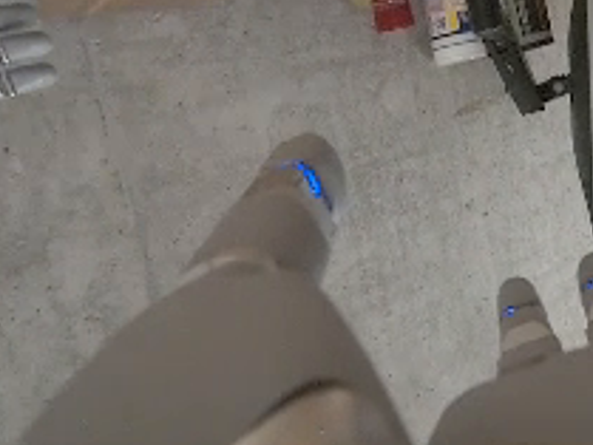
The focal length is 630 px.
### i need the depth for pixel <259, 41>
Estimated at 43.1 inches.

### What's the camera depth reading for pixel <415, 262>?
About 49.6 inches.

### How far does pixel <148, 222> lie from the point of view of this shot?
I'd say 40.3 inches.

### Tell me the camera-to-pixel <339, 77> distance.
Around 45.9 inches.

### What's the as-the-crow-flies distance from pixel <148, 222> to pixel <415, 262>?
I'd say 20.1 inches.

